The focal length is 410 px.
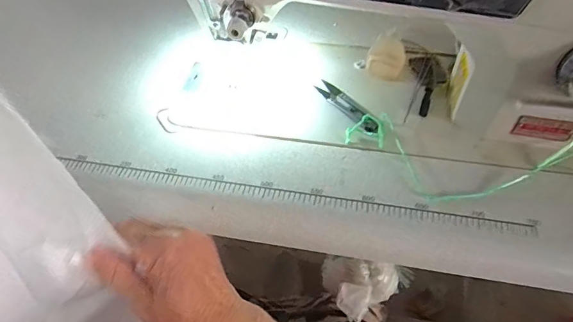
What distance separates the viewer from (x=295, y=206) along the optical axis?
384 mm

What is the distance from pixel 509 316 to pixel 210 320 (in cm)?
82.1

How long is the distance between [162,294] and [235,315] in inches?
2.09

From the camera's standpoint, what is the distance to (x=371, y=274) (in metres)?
0.522

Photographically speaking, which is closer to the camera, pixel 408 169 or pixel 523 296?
pixel 408 169

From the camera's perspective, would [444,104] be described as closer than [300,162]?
No

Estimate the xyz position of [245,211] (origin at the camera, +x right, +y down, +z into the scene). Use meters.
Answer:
(-0.039, 0.048, 0.388)

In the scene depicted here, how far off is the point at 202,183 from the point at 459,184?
251 millimetres

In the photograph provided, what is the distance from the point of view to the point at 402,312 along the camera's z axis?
2.956 ft

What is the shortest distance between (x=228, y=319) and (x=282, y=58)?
1.109 feet

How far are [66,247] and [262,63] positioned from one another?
1.085 feet

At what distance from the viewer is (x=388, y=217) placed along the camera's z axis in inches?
14.69

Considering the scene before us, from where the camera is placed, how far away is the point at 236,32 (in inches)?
14.18

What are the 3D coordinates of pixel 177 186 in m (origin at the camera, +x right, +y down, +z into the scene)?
(-0.107, 0.026, 0.401)

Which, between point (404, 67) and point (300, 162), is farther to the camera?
point (404, 67)

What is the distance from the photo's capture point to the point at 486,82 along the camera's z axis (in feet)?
1.278

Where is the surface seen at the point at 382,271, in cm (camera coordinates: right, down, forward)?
(12.2, 14.0, 51.7)

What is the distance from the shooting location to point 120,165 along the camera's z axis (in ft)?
1.378

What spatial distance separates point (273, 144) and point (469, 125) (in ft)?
0.684

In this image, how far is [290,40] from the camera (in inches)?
21.48

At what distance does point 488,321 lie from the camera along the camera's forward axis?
2.848 ft

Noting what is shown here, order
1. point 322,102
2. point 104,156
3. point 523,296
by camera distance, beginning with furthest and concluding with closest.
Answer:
point 523,296, point 322,102, point 104,156

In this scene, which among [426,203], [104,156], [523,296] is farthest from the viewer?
[523,296]
